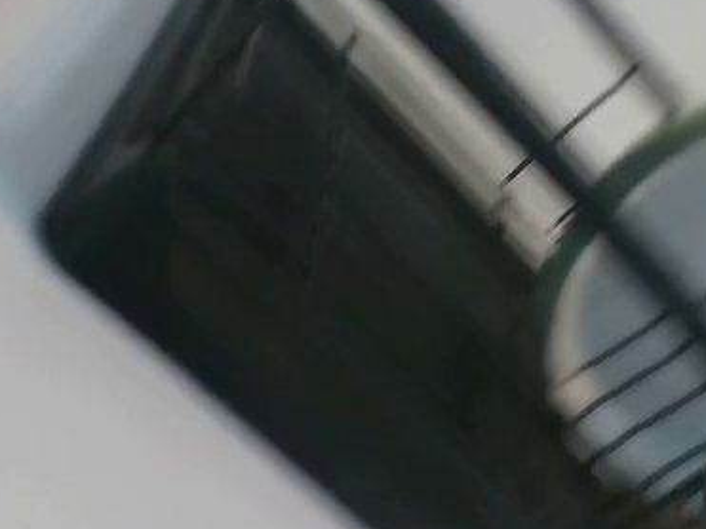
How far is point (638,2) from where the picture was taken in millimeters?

733 millimeters.

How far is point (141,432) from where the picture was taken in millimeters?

350 millimeters.

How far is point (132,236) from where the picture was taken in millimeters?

368 millimeters.

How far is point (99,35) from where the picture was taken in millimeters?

492 millimeters.

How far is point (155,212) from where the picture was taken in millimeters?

372 millimeters.

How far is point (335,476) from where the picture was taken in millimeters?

383 millimeters.

